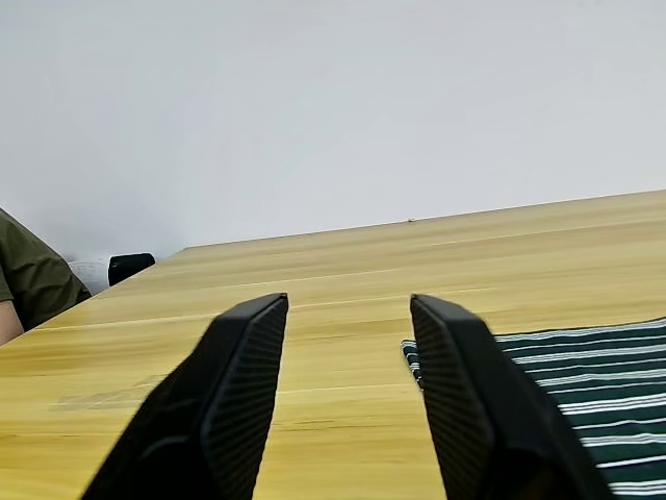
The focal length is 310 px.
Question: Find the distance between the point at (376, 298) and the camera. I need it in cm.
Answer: Close to 47.3 cm.

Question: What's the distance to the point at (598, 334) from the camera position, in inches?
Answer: I'd say 12.7 in.

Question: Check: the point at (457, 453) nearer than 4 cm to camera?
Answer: no

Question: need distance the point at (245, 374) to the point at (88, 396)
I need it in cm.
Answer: roughly 40.0 cm

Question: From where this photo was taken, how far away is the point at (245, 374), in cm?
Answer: The point at (245, 374) sits about 6.6 cm away.

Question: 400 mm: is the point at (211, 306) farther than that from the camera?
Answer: yes

